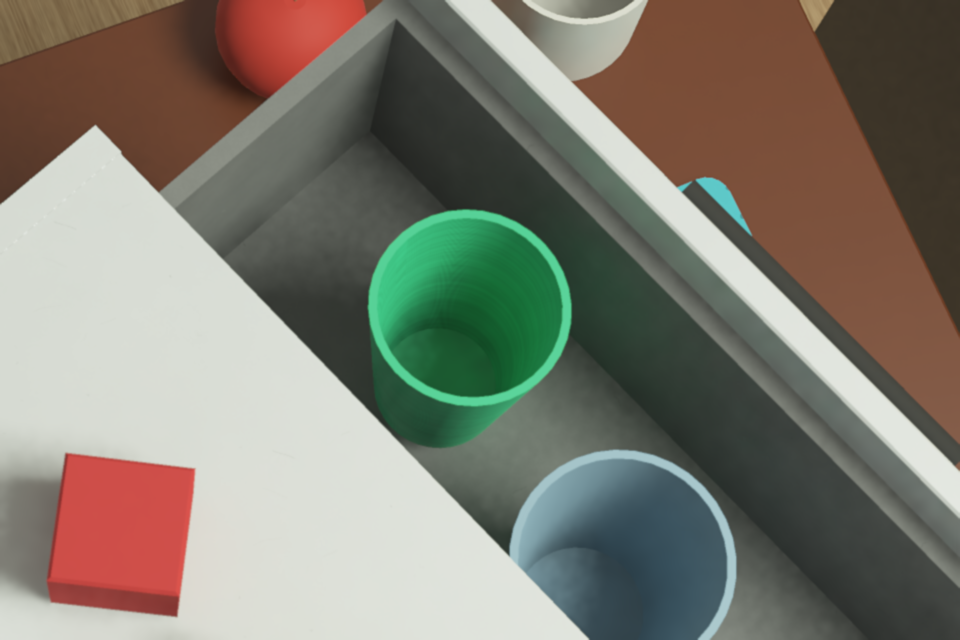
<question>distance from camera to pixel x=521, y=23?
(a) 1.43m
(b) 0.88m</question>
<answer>(a) 1.43m</answer>
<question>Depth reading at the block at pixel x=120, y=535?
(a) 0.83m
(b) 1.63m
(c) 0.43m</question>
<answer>(a) 0.83m</answer>
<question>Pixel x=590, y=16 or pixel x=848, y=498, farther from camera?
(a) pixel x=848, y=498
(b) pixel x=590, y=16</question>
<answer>(b) pixel x=590, y=16</answer>
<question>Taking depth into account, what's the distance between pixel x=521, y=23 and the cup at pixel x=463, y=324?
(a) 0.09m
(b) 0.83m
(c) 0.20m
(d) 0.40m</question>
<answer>(d) 0.40m</answer>
